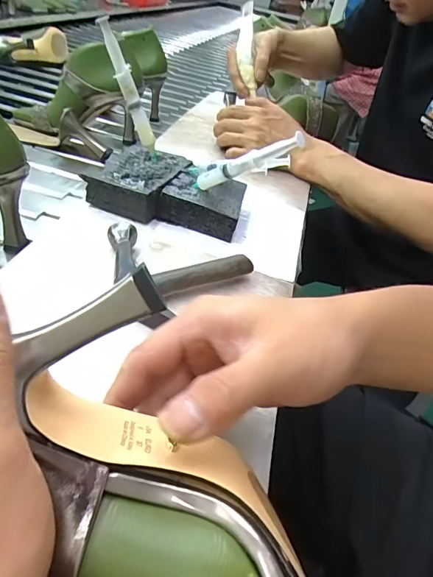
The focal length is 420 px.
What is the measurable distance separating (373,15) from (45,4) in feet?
4.060

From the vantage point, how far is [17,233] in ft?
1.492

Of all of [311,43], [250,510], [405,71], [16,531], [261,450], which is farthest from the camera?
[311,43]

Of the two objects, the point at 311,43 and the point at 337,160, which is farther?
the point at 311,43

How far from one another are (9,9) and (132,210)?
1.353 metres

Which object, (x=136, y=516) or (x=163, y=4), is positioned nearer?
(x=136, y=516)

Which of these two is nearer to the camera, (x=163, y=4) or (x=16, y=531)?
(x=16, y=531)

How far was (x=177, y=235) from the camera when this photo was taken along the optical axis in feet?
1.472

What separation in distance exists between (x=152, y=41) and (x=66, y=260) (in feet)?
1.701

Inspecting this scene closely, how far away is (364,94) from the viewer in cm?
220.4

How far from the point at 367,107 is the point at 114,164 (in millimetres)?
2200

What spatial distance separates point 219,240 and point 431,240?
31.1 centimetres

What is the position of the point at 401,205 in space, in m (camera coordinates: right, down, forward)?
(0.251, -0.112, 0.567)

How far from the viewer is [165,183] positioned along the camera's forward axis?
0.459 meters

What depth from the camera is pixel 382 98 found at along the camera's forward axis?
2.353ft

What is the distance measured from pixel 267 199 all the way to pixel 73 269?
27.4cm

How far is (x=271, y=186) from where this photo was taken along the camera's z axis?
0.602 meters

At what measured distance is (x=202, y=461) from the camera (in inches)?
7.31

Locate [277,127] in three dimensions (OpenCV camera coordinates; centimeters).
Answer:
(9.0, -23.8, 61.9)

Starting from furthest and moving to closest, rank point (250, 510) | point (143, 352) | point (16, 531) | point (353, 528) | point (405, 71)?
point (405, 71) → point (353, 528) → point (143, 352) → point (250, 510) → point (16, 531)

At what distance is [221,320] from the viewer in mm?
214

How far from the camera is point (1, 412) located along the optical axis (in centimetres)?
13.4

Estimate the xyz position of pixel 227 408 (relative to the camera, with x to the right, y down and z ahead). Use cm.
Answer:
(0.5, 5.1, 17.8)
